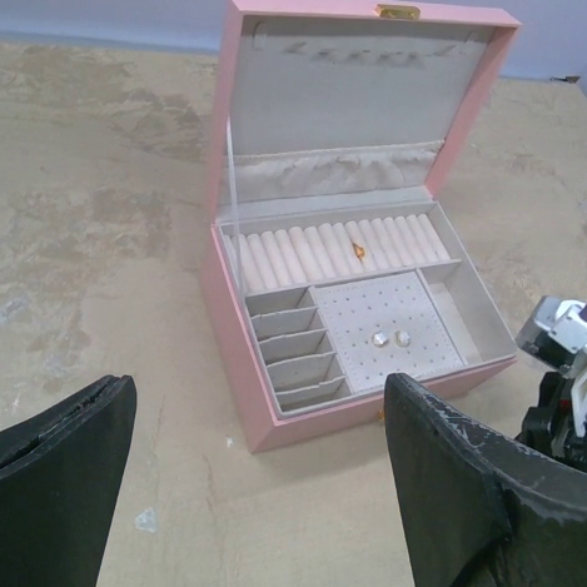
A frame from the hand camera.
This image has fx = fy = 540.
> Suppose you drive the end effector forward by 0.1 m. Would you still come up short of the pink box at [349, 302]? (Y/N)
Y
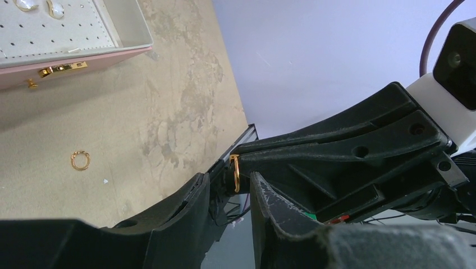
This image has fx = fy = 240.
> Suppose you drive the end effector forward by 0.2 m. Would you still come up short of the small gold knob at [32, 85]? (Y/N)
N
